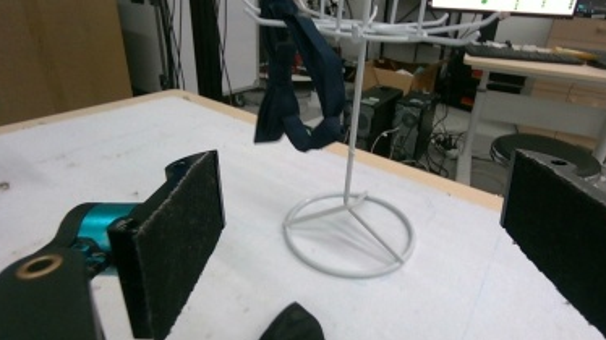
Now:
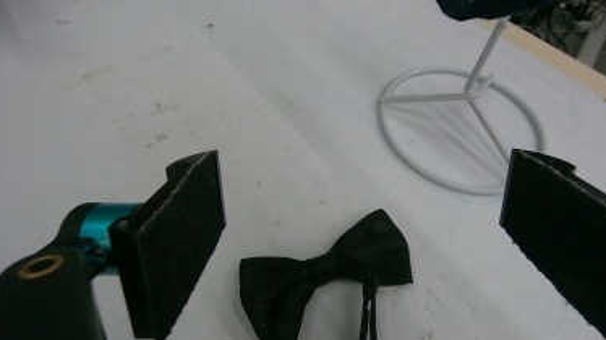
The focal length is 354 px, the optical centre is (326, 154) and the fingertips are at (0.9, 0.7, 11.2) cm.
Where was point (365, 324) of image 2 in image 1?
out of view
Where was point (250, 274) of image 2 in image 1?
out of view
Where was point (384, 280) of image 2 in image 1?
out of view
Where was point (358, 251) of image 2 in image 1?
[281, 337]
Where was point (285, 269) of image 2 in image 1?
out of view
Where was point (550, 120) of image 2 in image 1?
[414, 215]
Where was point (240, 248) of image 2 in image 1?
out of view
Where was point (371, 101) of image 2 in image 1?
[278, 226]
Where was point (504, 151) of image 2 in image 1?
[385, 242]
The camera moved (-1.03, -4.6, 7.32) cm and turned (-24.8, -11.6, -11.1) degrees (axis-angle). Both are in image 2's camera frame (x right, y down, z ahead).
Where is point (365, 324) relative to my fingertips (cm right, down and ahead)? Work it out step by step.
In image 1: out of view, so can't triangulate
Depth by eye ≈ 18.3 cm
Right of the camera = (x − centre x) × depth ÷ focal length = (365 − 326) × 18.3 ÷ 354 = 2.0 cm
Down from the camera = (y − centre y) × depth ÷ focal length = (324 − 154) × 18.3 ÷ 354 = 8.8 cm
Offset = (right, down, depth) − fingertips = (2.0, 8.8, 18.3) − (0.9, 0.7, 11.2) = (1.1, 8.1, 7.1) cm
Between the fingers? no
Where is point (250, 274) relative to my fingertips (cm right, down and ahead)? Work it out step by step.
In image 1: out of view, so can't triangulate
Depth by eye ≈ 19.0 cm
Right of the camera = (x − centre x) × depth ÷ focal length = (250 − 326) × 19.0 ÷ 354 = -4.1 cm
Down from the camera = (y − centre y) × depth ÷ focal length = (274 − 154) × 19.0 ÷ 354 = 6.4 cm
Offset = (right, down, depth) − fingertips = (-4.1, 6.4, 19.0) − (0.9, 0.7, 11.2) = (-5.0, 5.7, 7.8) cm
Between the fingers? no
